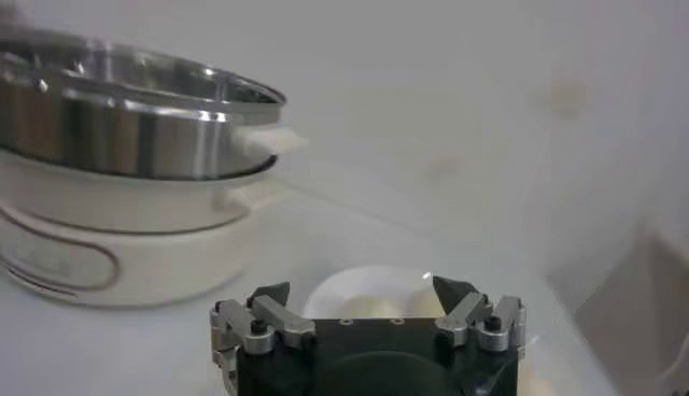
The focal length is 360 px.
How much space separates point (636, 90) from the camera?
0.56 metres

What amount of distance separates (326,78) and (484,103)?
0.29 meters

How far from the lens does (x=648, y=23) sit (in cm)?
53.9

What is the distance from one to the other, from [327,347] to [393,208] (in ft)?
1.86

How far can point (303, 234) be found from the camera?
602 mm

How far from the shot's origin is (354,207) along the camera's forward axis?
0.72 metres

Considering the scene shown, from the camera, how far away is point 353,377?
0.413 feet

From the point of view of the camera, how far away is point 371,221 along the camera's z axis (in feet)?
2.35

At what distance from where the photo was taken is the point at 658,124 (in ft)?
1.86

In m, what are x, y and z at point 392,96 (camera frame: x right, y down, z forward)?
(0.083, -0.198, 0.649)

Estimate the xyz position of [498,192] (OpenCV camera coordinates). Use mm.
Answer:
(278, -23, 648)

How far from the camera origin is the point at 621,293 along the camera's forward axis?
63.9 centimetres

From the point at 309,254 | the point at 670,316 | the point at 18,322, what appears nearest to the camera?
the point at 18,322

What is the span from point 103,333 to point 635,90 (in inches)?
30.57

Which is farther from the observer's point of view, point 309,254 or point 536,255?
point 536,255

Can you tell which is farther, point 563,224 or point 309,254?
point 563,224

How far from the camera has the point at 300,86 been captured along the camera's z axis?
68.5 centimetres

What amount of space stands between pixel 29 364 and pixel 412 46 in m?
0.64

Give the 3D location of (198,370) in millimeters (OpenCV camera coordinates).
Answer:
(-132, 147, 312)

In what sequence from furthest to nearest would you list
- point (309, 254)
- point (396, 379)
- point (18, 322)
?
1. point (309, 254)
2. point (18, 322)
3. point (396, 379)

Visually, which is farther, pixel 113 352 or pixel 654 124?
pixel 654 124

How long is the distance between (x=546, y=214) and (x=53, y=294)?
701 millimetres

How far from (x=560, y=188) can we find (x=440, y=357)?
59.7 cm
